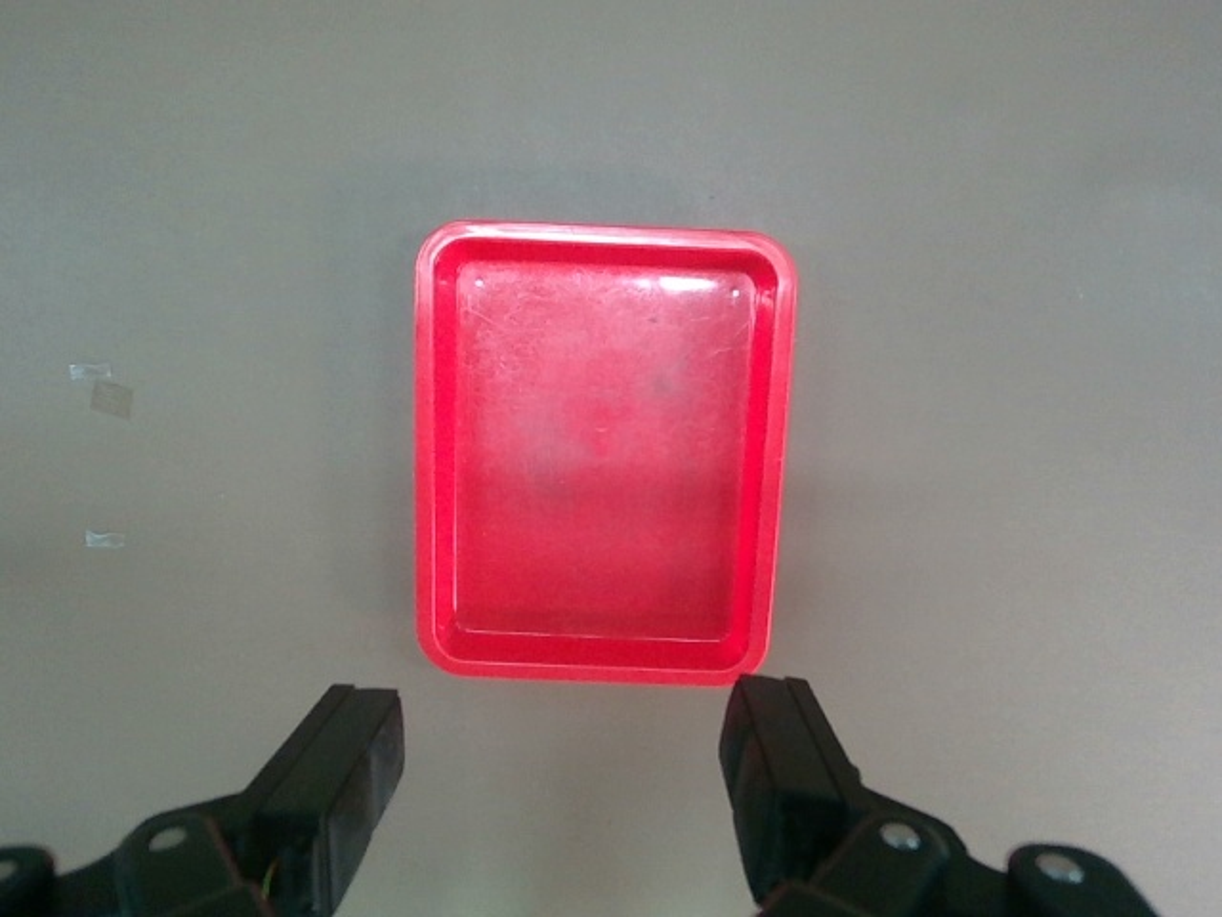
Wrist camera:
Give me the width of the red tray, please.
about 10.3 inches

